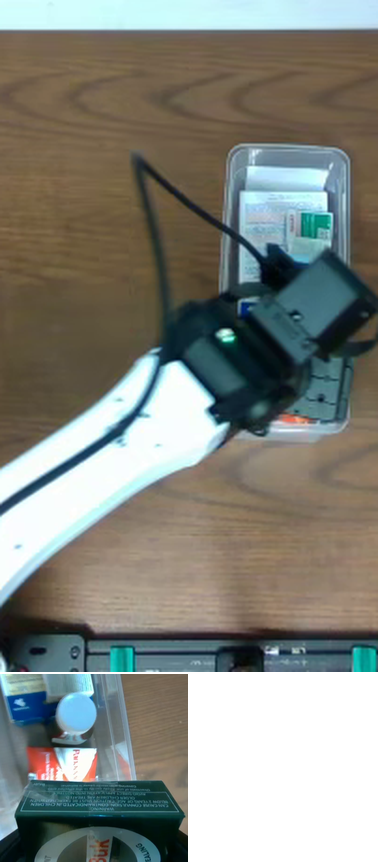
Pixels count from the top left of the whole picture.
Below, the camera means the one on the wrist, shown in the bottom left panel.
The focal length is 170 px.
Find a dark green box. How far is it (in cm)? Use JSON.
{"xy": [98, 805], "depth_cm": 6.4}
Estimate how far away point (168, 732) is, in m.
0.27
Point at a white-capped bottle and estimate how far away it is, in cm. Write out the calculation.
Pixel: (75, 712)
Opposite edges: (54, 715), (95, 721)
Apparent size = √((95 − 54)² + (721 − 715)²) = 41 px
Real size ≈ 3.1 cm
Depth = focal length × real size / apparent size = 170 × 3.1 / 41 = 12.9 cm
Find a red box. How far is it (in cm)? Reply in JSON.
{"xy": [65, 763], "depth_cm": 20.0}
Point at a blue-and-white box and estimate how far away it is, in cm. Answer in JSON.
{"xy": [23, 695], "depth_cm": 18.8}
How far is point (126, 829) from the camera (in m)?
0.06
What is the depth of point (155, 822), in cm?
6.2
